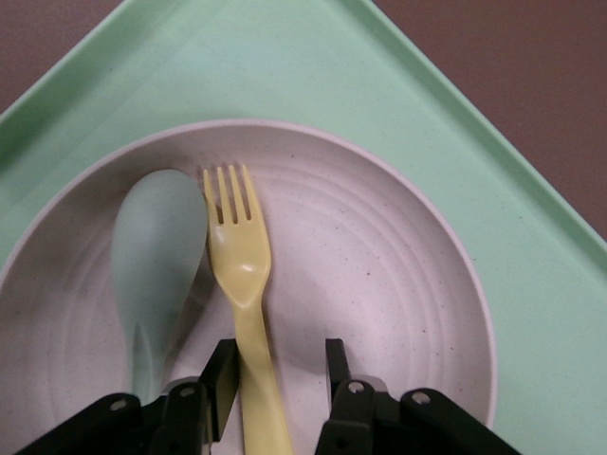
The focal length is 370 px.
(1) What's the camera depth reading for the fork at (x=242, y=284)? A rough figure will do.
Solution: about 15 cm
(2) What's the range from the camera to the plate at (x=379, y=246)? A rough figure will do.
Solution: about 16 cm
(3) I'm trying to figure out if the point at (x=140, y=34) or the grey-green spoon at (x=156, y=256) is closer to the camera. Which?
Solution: the grey-green spoon at (x=156, y=256)
